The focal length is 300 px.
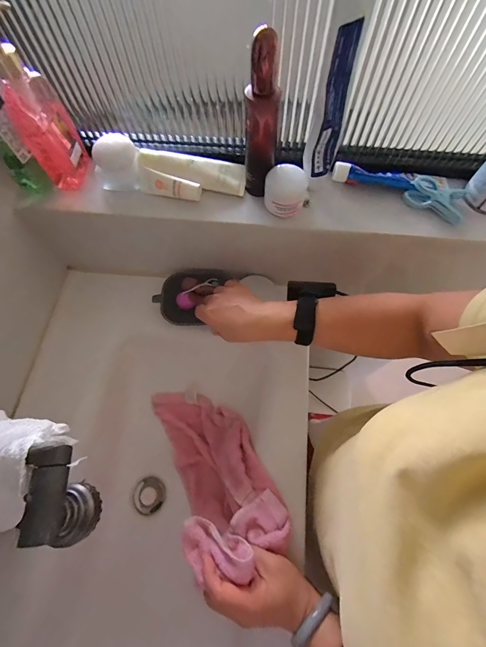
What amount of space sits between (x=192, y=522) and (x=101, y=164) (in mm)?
495

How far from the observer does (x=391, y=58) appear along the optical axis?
0.395m

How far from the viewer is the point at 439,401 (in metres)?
0.214

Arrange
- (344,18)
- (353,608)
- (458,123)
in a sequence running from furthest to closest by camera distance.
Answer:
(458,123)
(344,18)
(353,608)

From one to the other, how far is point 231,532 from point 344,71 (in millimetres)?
558

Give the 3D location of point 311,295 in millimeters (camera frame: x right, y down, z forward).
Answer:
(95, -39, 418)

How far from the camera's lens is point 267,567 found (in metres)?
0.357

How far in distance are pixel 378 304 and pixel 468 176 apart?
26.2 centimetres

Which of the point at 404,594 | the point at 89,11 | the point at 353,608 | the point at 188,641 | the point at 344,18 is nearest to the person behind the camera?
the point at 404,594

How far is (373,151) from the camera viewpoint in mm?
457

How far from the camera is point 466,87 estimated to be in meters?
0.522

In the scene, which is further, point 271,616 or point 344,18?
point 271,616

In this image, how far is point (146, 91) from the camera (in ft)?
4.213

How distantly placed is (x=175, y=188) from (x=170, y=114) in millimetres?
1479

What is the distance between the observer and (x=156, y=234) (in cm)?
47.6

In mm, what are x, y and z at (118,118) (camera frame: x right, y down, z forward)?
(-446, -737, 1078)

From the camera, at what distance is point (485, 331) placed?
0.209m

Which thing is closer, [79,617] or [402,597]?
[402,597]

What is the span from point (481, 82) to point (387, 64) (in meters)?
0.253

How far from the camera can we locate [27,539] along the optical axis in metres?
0.220

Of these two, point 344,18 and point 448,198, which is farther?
point 448,198

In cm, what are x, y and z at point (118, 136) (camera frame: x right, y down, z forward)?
(-17.5, -26.4, 42.3)

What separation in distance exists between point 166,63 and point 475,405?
1989mm
